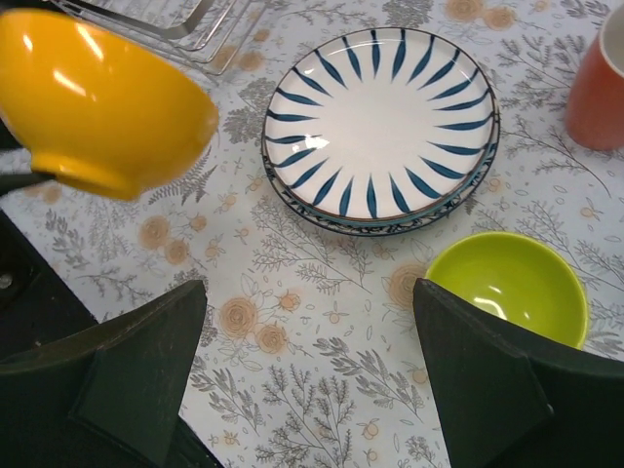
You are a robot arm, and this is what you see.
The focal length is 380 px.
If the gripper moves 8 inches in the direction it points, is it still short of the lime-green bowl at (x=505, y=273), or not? no
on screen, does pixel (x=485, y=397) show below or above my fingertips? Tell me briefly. In the photo, pixel (x=485, y=397) is below the fingertips.
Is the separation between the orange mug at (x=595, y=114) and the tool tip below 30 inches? yes
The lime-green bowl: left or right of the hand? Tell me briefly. Right, no doubt.
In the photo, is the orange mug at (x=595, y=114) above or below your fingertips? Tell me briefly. In the photo, the orange mug at (x=595, y=114) is above the fingertips.
